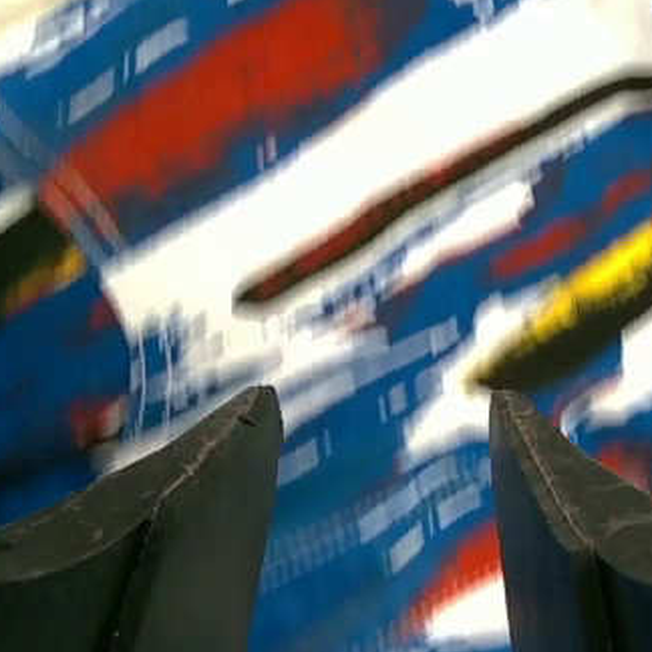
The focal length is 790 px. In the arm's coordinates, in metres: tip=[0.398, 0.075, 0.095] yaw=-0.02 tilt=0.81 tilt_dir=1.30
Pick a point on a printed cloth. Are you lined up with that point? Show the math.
Printed cloth: pixel (586, 196)
Going straight down, the gripper lands at: (322, 352)
Error right in the image ~ 0.080 m
Error up in the image ~ 0.045 m
Image right, in the arm's axes = (cos(yaw), sin(yaw)) = (cos(-0.02), sin(-0.02)) = (1.000, -0.020)
Image up, in the arm's axes = (-sin(yaw), cos(yaw)) = (0.020, 1.000)
Move = error right * image right + error up * image up = 0.080 * (1.000, -0.020) + 0.045 * (0.020, 1.000) = (0.081, 0.043) m
Target = tip + move = (0.398, 0.075) + (0.081, 0.043) = (0.479, 0.118) m
Distance to move = sqrt(0.081**2 + 0.043**2) = 0.092 m
Lined up (within 0.02 m)? 0.092 >= 0.02, so no
